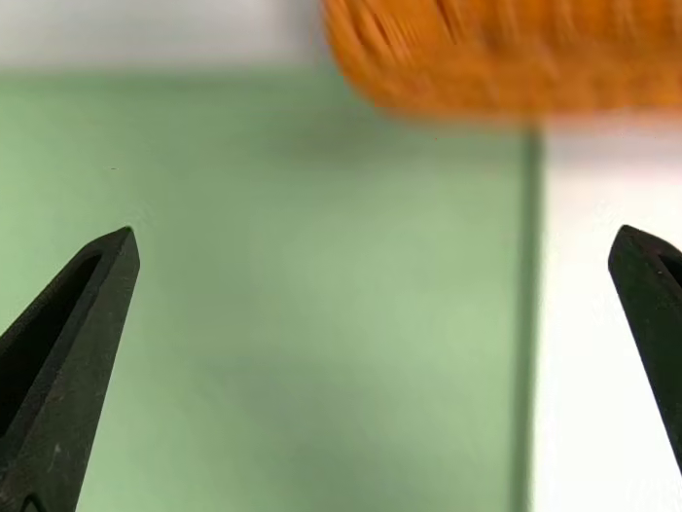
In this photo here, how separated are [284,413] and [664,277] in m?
0.210

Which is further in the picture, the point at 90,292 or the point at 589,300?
the point at 589,300

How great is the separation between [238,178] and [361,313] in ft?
0.268

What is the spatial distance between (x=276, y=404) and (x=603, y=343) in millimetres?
147

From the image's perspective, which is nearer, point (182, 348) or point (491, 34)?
point (491, 34)

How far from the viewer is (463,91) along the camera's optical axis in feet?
0.623

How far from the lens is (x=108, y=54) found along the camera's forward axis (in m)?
0.286

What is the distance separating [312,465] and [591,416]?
0.125 m

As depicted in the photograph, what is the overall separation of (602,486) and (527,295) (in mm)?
91

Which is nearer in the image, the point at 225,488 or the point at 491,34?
the point at 491,34

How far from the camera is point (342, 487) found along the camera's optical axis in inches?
11.22

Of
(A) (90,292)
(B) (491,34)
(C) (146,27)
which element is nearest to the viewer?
(A) (90,292)

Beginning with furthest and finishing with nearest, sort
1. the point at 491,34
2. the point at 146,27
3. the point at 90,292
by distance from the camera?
the point at 146,27, the point at 491,34, the point at 90,292

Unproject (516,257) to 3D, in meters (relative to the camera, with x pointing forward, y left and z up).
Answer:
(0.277, -0.076, -0.001)

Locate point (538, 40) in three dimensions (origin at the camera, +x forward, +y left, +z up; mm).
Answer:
(262, -80, 88)

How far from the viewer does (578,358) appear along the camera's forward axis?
0.278 meters

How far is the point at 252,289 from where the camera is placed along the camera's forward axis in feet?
0.934

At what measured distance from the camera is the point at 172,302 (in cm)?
28.7

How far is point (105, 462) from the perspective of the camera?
29.2 cm

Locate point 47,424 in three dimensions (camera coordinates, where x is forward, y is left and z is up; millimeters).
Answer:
(78, 37, -21)

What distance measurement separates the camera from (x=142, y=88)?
28.5cm

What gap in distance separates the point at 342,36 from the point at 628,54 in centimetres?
13.2

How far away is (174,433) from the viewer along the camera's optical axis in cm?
28.9
